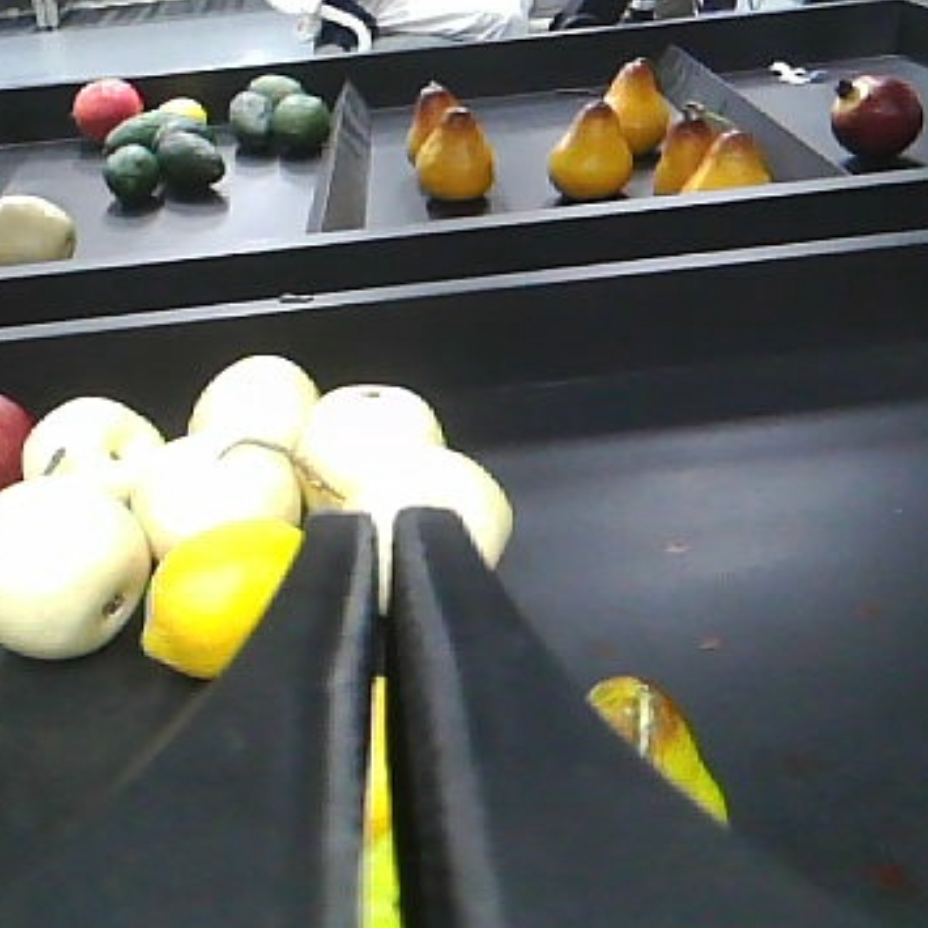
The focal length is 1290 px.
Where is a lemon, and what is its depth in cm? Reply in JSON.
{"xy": [213, 584], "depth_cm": 56.2}
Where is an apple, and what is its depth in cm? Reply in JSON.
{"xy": [877, 111], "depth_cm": 116.4}
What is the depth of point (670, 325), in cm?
83.1
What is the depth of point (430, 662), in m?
0.090
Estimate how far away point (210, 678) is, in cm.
57.4
